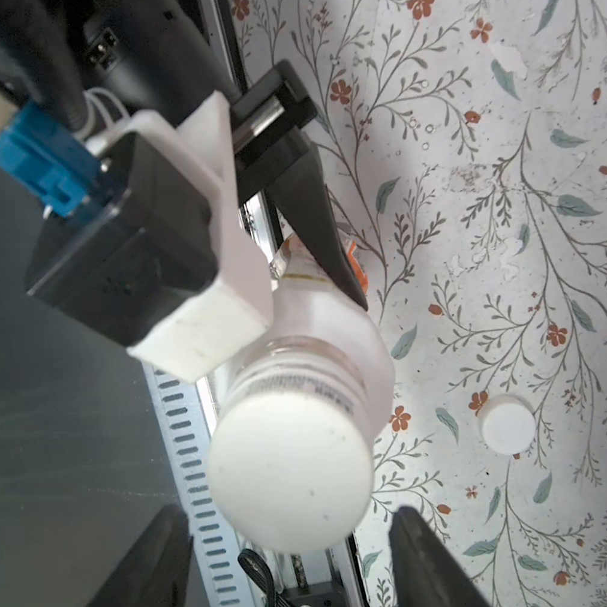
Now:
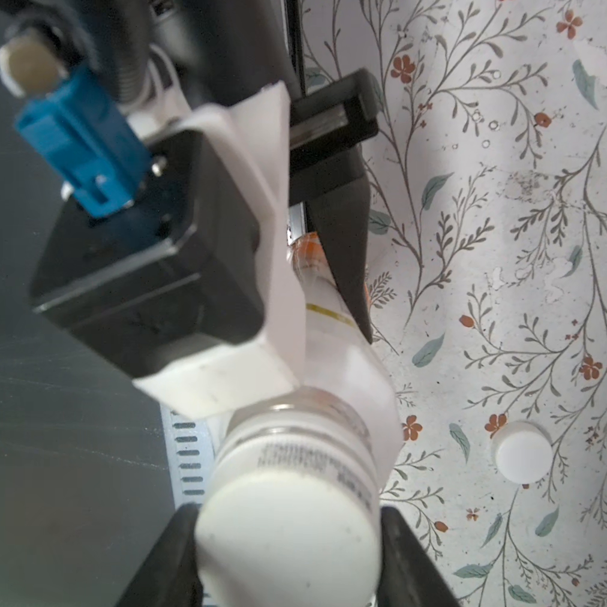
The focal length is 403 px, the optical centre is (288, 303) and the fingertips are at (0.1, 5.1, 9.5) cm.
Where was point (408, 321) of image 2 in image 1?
[381, 318]
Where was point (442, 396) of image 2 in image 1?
[425, 383]
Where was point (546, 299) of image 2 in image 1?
[504, 277]
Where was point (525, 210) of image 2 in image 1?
[470, 199]
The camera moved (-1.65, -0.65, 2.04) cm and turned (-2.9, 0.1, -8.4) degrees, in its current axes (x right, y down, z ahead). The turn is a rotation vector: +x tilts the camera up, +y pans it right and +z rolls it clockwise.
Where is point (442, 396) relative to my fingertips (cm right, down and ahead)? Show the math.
In image 1: (425, 383)
Lens distortion: small
With the camera's turn undone = (425, 383) rotated by (2.9, -0.1, 8.4) degrees = (411, 381)
Shift in x = 411 − 442 = -31 px
Pixels from centre = 411 − 288 = 123 px
Depth = (focal length × move right − pixels from centre × move ahead) / shift = (403 × (-1.65) − 123 × 2.04) / (-31) = (-664.95 − 250.92) / (-31) = -915.87 / (-31) = 29.5 cm
Right of the camera ≈ 11.3 cm
Down from the camera ≈ 6.4 cm
From the fingertips = (right, down, depth) − fingertips = (11.3, 6.4, 29.5) − (0.1, 5.1, 9.5) = (11.2, 1.3, 20.0) cm
Would closing now pinch that exact spot? no
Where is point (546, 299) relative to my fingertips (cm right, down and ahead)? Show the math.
In image 1: (504, 277)
Lens distortion: small
With the camera's turn undone = (504, 277) rotated by (2.9, -0.1, 8.4) degrees = (507, 288)
Shift in x = 507 − 546 = -39 px
Pixels from centre = 507 − 288 = 219 px
Depth = (focal length × move right − pixels from centre × move ahead) / shift = (403 × (-1.65) − 219 × 2.04) / (-39) = (-664.95 − 446.76) / (-39) = -1111.71 / (-39) = 28.5 cm
Right of the camera = (x − centre x) × depth / focal length = (546 − 288) × 28.5 / 403 = 18.2 cm
Down from the camera = (y − centre y) × depth / focal length = (299 − 303) × 28.5 / 403 = -0.3 cm
From the fingertips = (right, down, depth) − fingertips = (18.2, -0.3, 28.5) − (0.1, 5.1, 9.5) = (18.1, -5.4, 19.0) cm
Would closing now pinch that exact spot? no
